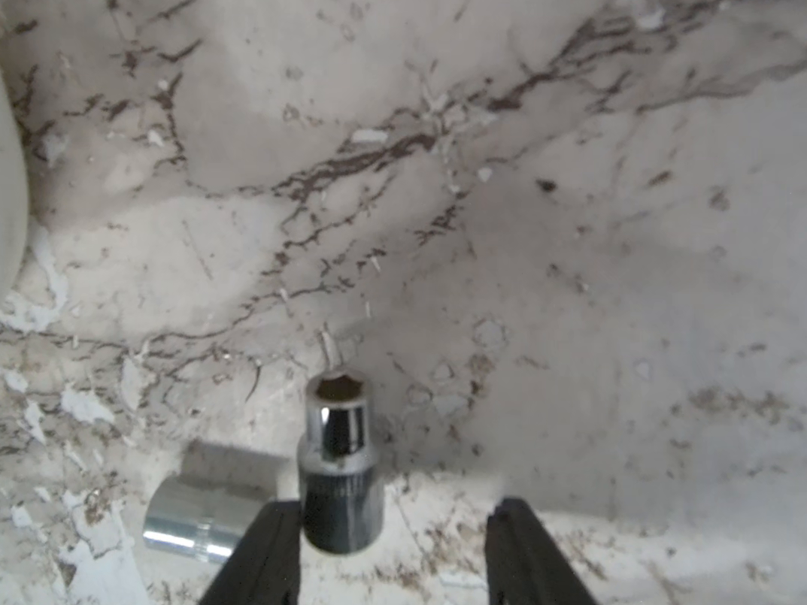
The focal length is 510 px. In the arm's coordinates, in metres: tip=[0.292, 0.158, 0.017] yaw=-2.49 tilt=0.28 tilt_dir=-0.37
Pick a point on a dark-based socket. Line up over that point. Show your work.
Dark-based socket: pixel (342, 477)
Going straight down, the gripper lands at: (386, 515)
Offset right in the picture ~ -0.009 m
Offset up in the picture ~ 0.010 m
Picture right, in the arm's axes = (cos(yaw), sin(yaw)) = (cos(-2.49), sin(-2.49)) = (-0.795, -0.606)
Picture up, in the arm's axes = (-sin(yaw), cos(yaw)) = (0.606, -0.795)
Move = offset right * picture right + offset up * picture up = -0.009 * (-0.795, -0.606) + 0.010 * (0.606, -0.795) = (0.013, -0.002) m
Target = tip + move = (0.292, 0.158) + (0.013, -0.002) = (0.305, 0.156) m
Distance to move = sqrt(0.013**2 + (-0.002)**2) = 0.013 m
Lined up before moving (within 0.02 m)? 0.013 < 0.02, so yes
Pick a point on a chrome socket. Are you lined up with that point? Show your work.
Chrome socket: pixel (203, 515)
Going straight down, the gripper lands at: (386, 515)
Offset right in the picture ~ -0.038 m
Offset up in the picture ~ -0.004 m
Picture right, in the arm's axes = (cos(yaw), sin(yaw)) = (cos(-2.49), sin(-2.49)) = (-0.795, -0.606)
Picture up, in the arm's axes = (-sin(yaw), cos(yaw)) = (0.606, -0.795)
Move = offset right * picture right + offset up * picture up = -0.038 * (-0.795, -0.606) + (-0.004) * (0.606, -0.795) = (0.028, 0.026) m
Target = tip + move = (0.292, 0.158) + (0.028, 0.026) = (0.320, 0.184) m
Distance to move = sqrt(0.028**2 + 0.026**2) = 0.038 m
Lined up (within 0.02 m)? 0.038 >= 0.02, so no
